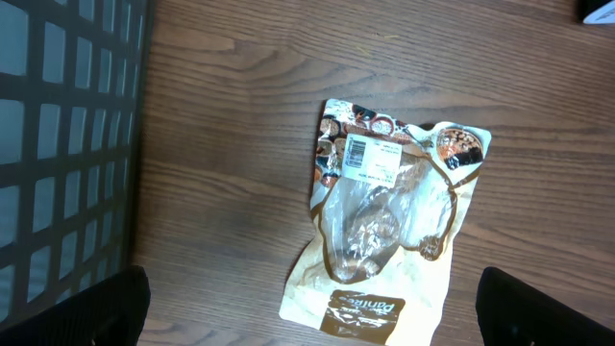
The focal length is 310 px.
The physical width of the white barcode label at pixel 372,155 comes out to 4.8 centimeters.
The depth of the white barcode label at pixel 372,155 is 27.4 centimeters.
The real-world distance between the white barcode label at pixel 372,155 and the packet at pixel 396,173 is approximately 2.7 centimeters.
